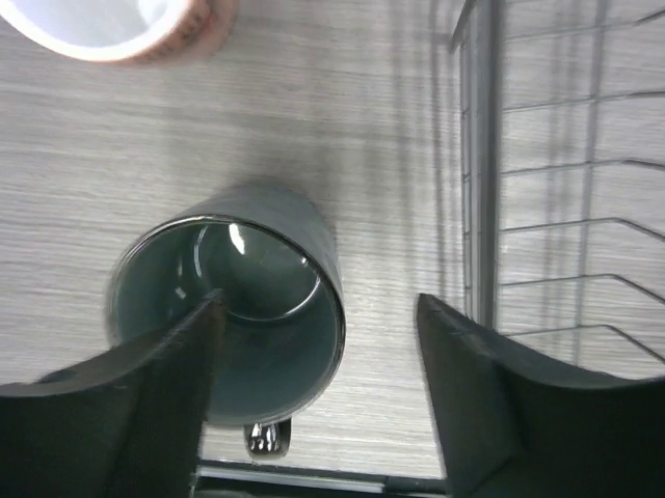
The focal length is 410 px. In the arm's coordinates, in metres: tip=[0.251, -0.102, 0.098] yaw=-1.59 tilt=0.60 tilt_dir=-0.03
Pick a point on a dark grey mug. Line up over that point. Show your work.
Dark grey mug: pixel (257, 243)
Where the gripper would land: (324, 241)
Gap right in the image ~ -0.038 m
Gap up in the image ~ -0.001 m
Image right, in the arm's axes = (cos(yaw), sin(yaw)) = (cos(-1.59), sin(-1.59)) = (-0.019, -1.000)
Image up, in the arm's axes = (-sin(yaw), cos(yaw)) = (1.000, -0.019)
Move = gap right * image right + gap up * image up = -0.038 * (-0.019, -1.000) + (-0.001) * (1.000, -0.019) = (0.000, 0.038) m
Goal = tip + move = (0.251, -0.102) + (0.000, 0.038) = (0.251, -0.064) m
Distance to move = sqrt(0.000**2 + 0.038**2) = 0.038 m
Lined up before the move (within 0.02 m)? 0.038 >= 0.02, so no
